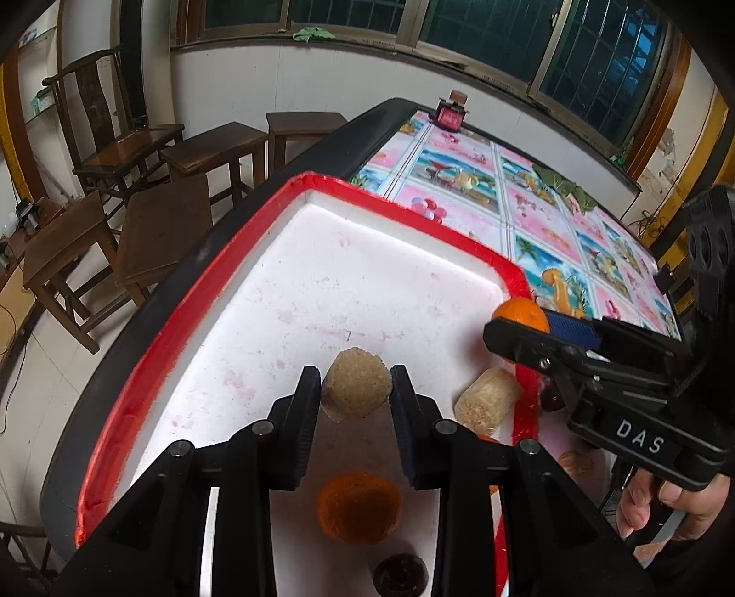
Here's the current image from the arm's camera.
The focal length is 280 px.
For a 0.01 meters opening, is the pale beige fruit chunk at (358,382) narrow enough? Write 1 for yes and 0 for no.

0

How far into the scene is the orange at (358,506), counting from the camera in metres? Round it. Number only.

0.09

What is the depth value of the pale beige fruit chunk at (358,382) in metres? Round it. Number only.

0.11

